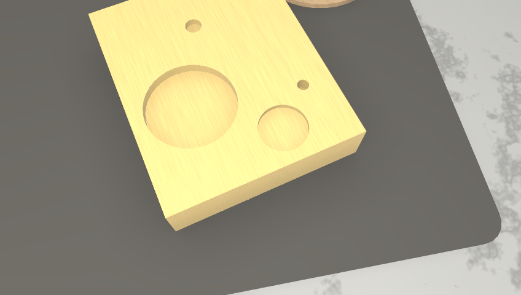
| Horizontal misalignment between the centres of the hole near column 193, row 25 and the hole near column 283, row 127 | 8.7 cm |
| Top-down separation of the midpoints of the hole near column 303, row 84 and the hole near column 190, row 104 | 6.5 cm |
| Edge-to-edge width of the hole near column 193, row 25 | 1.0 cm |
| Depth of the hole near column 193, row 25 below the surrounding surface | 0.4 cm |
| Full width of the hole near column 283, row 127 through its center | 2.8 cm |
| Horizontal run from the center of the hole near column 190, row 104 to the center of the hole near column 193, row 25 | 5.5 cm |
